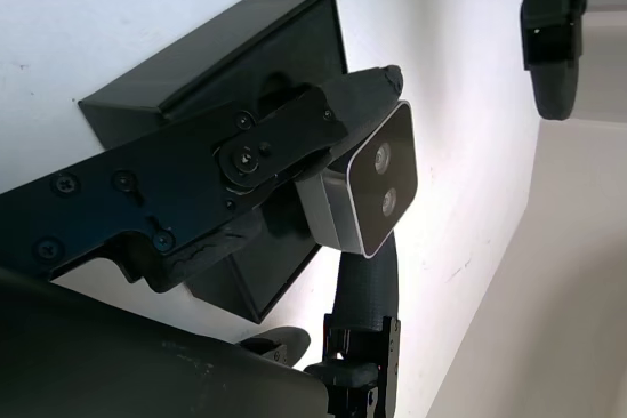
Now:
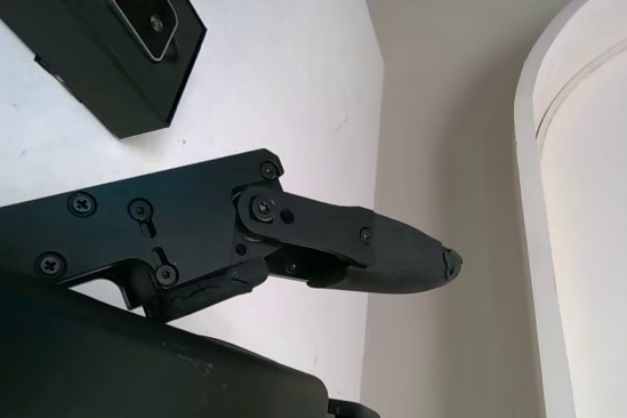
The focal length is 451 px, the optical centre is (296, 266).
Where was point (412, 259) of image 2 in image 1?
moved
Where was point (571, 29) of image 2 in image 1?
out of view
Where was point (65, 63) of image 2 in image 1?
hidden
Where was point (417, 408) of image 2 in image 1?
out of view
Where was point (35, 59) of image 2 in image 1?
hidden
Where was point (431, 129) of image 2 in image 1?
[564, 285]
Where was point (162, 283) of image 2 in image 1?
on the gripper
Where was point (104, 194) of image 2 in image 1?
on the gripper
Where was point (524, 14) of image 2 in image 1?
out of view
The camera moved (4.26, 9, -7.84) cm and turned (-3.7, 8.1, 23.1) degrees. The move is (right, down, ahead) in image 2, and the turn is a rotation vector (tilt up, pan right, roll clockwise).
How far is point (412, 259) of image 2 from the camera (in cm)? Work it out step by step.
In image 1: it moved, so can't triangulate
Estimated depth ≈ 11.4 cm
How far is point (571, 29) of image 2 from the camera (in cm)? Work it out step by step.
In image 1: out of view, so can't triangulate
Estimated depth ≈ 71.7 cm
